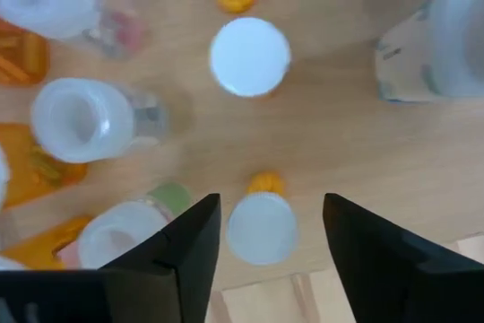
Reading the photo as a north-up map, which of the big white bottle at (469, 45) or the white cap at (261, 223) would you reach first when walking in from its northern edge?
the big white bottle
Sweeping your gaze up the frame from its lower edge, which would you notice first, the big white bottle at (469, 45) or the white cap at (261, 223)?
the white cap
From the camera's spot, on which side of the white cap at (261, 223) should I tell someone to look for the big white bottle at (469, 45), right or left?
right
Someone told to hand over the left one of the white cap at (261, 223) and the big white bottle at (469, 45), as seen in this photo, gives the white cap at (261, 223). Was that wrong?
no
